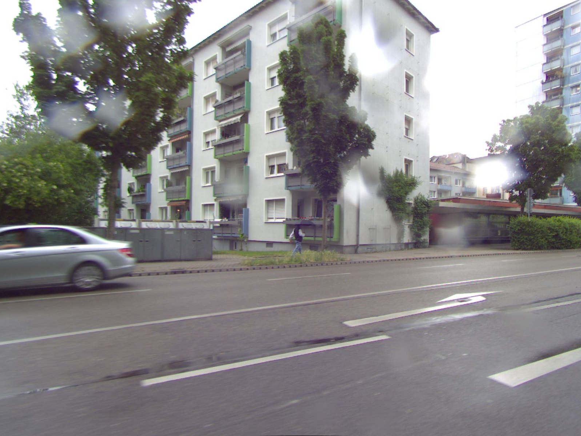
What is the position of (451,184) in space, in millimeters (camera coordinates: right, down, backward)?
(32968, -6477, -71608)

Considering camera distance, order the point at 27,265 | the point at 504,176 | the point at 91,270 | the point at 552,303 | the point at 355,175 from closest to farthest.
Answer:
the point at 552,303 < the point at 27,265 < the point at 91,270 < the point at 355,175 < the point at 504,176

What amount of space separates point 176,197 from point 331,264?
21.4 meters

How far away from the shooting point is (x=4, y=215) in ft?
60.5

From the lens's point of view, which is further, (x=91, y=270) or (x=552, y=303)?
(x=91, y=270)

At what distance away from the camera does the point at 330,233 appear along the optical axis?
1857 cm

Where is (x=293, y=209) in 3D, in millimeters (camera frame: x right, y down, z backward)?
(225, -479, -21607)

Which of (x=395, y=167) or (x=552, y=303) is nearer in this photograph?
(x=552, y=303)

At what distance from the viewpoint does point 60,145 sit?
850 inches

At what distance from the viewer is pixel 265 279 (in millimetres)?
9249

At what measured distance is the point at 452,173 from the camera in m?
71.6

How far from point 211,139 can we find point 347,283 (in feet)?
67.1

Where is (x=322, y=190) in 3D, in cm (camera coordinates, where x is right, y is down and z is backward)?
(140, -114, -1532)

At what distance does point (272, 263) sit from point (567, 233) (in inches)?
993

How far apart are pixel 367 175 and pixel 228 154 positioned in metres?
11.2

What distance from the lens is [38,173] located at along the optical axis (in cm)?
1898

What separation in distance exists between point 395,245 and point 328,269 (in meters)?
12.3

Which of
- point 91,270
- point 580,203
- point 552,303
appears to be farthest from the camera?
point 580,203

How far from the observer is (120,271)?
8.28 metres

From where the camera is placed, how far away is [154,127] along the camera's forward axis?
11.7 metres

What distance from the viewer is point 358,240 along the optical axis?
1960 centimetres

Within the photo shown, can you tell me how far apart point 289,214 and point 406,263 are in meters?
9.54

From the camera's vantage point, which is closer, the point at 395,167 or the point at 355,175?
the point at 355,175
